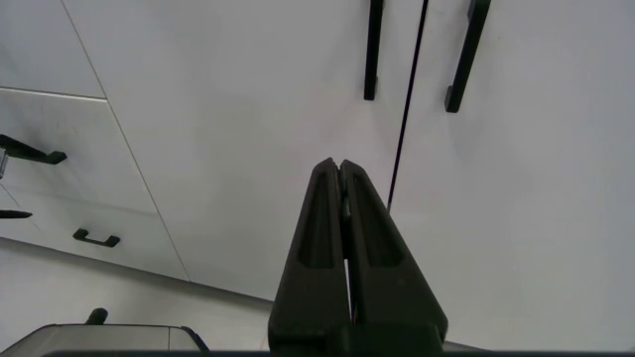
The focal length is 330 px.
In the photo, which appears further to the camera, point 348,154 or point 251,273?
point 251,273

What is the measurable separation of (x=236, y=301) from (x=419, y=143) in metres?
0.59

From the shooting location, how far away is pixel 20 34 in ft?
1.28

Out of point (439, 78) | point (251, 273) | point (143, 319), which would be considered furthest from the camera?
point (143, 319)

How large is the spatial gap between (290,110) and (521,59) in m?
0.22

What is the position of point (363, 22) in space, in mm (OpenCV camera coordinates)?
(42, -138, 282)

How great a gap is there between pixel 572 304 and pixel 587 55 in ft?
1.13

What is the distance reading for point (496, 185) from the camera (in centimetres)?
34.7

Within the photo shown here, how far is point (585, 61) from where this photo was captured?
25.9cm

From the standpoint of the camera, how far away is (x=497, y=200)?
1.175 ft

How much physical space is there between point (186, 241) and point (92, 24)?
36.7 cm

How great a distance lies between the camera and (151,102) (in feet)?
1.32

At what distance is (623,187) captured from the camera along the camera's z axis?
0.32 m

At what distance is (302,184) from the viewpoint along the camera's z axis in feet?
1.38

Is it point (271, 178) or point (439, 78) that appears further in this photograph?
point (271, 178)

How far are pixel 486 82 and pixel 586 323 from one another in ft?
1.31

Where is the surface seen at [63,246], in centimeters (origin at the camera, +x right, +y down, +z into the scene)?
(-58.2, 15.3, 74.2)

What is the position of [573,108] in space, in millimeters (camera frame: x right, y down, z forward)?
(227, -63, 282)

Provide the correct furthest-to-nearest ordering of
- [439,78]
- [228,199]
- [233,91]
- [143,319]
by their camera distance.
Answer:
[143,319], [228,199], [233,91], [439,78]

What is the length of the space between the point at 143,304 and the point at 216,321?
0.618 feet

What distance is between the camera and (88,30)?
36.1 centimetres

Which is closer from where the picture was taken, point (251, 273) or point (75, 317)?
point (251, 273)

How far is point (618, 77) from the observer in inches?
10.27
